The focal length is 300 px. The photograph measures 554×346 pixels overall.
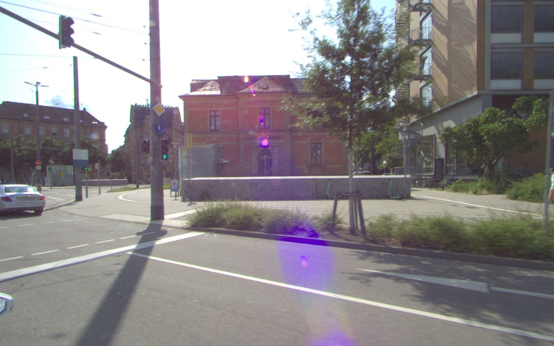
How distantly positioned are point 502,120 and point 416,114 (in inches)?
716

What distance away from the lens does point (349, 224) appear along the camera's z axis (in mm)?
9273

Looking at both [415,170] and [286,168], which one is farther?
[286,168]

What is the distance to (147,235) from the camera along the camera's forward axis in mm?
8900

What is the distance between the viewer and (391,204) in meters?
14.4

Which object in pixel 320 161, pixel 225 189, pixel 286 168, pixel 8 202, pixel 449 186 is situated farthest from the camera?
pixel 320 161

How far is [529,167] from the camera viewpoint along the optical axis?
23.6 m

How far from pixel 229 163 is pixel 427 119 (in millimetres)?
31459

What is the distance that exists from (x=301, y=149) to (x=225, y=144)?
9303 mm

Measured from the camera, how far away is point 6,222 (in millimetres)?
11736

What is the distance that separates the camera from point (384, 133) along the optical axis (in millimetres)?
8108

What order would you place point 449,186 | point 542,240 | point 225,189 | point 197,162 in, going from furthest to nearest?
1. point 197,162
2. point 449,186
3. point 225,189
4. point 542,240

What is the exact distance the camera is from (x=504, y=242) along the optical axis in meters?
5.73

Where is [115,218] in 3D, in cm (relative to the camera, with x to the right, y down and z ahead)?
(-695, 188, 1299)

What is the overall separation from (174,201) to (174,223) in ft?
26.8

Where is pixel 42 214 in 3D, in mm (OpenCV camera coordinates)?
(-11388, 1926, 14646)

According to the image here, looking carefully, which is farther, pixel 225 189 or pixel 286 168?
pixel 286 168

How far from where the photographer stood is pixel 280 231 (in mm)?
8637

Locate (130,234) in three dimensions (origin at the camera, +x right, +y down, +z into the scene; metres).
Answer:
(-4.41, 1.76, 9.03)

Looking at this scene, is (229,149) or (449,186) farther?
(229,149)

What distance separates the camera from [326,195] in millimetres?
18044

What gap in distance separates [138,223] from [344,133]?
8.25 m

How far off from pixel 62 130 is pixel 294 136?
72001 mm
